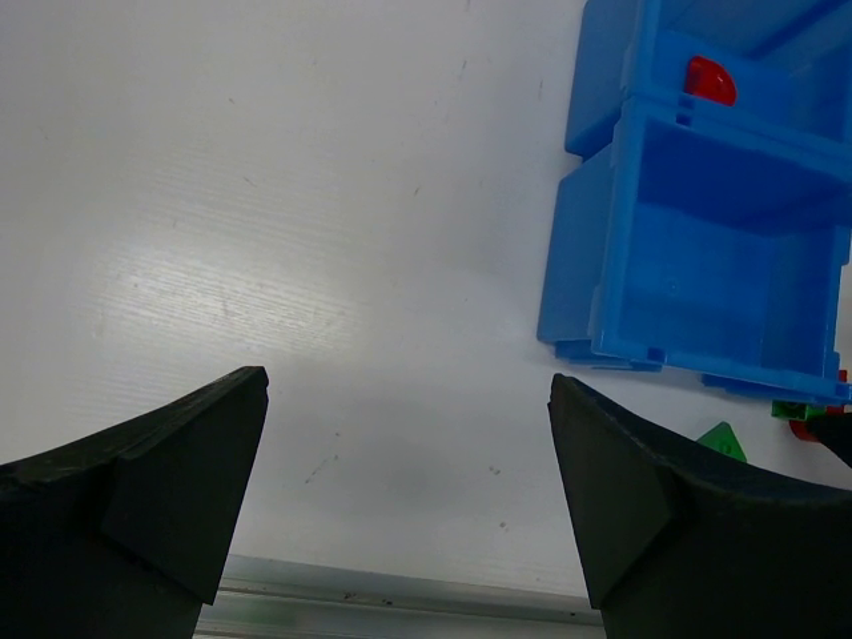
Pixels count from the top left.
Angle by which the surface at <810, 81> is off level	83°
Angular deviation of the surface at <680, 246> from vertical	90°
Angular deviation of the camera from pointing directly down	14°
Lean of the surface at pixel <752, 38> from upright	2°
